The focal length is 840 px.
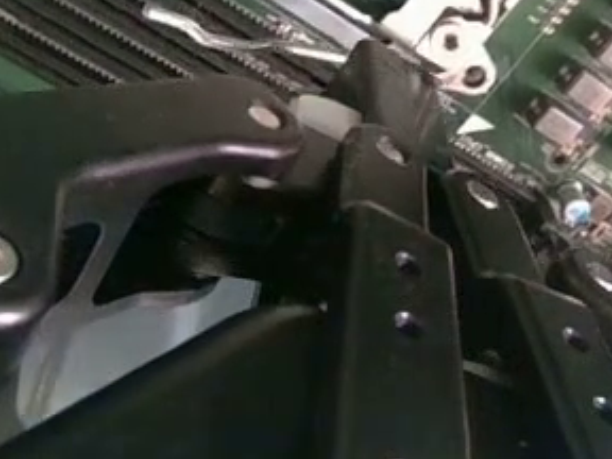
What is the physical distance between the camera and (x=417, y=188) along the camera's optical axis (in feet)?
0.384

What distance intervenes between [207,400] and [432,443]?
1.9 centimetres

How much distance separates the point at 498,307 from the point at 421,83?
62mm

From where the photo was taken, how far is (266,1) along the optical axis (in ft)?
0.594

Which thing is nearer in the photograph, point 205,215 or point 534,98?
point 205,215

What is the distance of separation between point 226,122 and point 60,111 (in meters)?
0.022

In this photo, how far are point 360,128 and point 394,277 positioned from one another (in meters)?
0.039

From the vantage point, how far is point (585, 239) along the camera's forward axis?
0.220 m

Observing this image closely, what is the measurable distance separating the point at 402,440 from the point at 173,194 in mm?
51

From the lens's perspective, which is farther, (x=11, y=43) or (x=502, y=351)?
(x=11, y=43)

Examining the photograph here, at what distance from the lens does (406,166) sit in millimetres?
122

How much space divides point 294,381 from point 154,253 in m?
0.036

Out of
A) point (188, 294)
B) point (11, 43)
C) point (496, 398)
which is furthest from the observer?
point (11, 43)

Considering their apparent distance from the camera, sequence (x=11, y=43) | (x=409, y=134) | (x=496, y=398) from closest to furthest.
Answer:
1. (x=496, y=398)
2. (x=409, y=134)
3. (x=11, y=43)

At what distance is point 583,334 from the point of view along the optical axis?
0.314 ft

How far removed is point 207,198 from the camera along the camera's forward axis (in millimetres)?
109

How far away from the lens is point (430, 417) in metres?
0.074

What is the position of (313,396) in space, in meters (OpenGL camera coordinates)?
(0.001, -0.015, -0.078)

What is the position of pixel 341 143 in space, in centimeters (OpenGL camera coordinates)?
(0.5, 1.3, -12.4)

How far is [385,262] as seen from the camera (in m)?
0.092

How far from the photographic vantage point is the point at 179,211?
0.109 metres

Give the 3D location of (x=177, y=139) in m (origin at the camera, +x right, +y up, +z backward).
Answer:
(-0.015, 0.011, -0.098)

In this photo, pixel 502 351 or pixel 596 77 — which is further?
pixel 596 77
